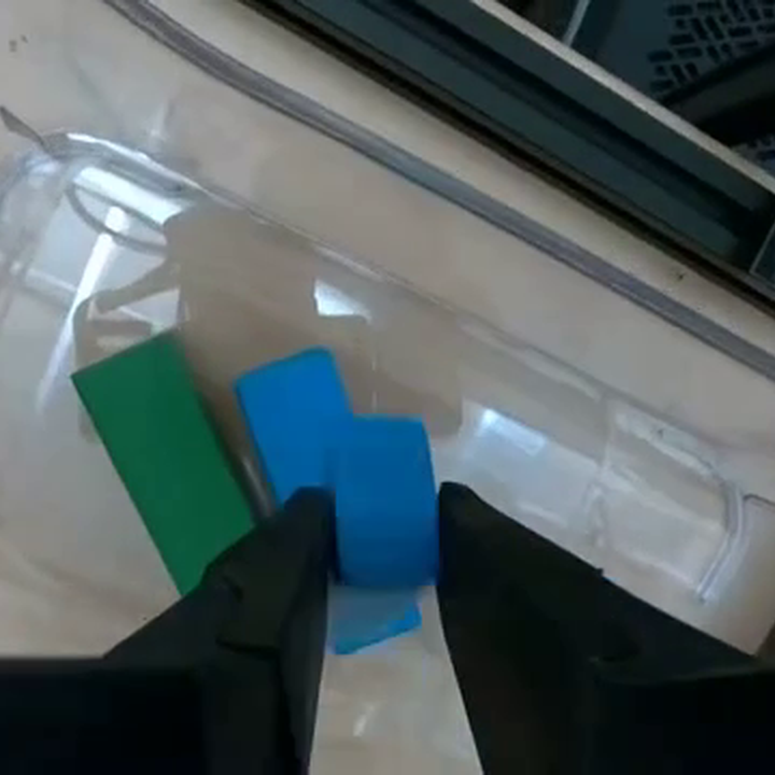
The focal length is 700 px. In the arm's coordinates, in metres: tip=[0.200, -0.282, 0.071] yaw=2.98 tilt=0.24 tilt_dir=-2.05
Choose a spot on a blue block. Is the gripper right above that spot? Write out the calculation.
Blue block: pixel (382, 500)
Going straight down, the gripper lands at: (392, 509)
Error right in the image ≈ -0.003 m
Error up in the image ≈ 0.005 m
Image right, in the arm's axes = (cos(yaw), sin(yaw)) = (cos(2.98), sin(2.98)) = (-0.987, 0.161)
Image up, in the arm's axes = (-sin(yaw), cos(yaw)) = (-0.161, -0.987)
Move = error right × image right + error up × image up = -0.003 × (-0.987, 0.161) + 0.005 × (-0.161, -0.987) = (0.002, -0.005) m
Goal = tip + move = (0.200, -0.282) + (0.002, -0.005) = (0.202, -0.287) m
Distance to move = √(0.002² + (-0.005)²) = 0.005 m
Lined up (within 0.02 m)? 0.005 < 0.02, so yes
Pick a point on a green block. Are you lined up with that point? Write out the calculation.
Green block: pixel (158, 466)
Going straight down, the gripper lands at: (392, 509)
Error right in the image ≈ -0.045 m
Error up in the image ≈ -0.006 m, ignoring height (the point only appears above the landing spot because of the viewpoint)
Image right, in the arm's axes = (cos(yaw), sin(yaw)) = (cos(2.98), sin(2.98)) = (-0.987, 0.161)
Image up, in the arm's axes = (-sin(yaw), cos(yaw)) = (-0.161, -0.987)
Move = error right × image right + error up × image up = -0.045 × (-0.987, 0.161) + (-0.006) × (-0.161, -0.987) = (0.045, -0.001) m
Goal = tip + move = (0.200, -0.282) + (0.045, -0.001) = (0.245, -0.283) m
Distance to move = √(0.045² + (-0.001)²) = 0.045 m
Lined up (within 0.02 m)? 0.045 ≥ 0.02, so no
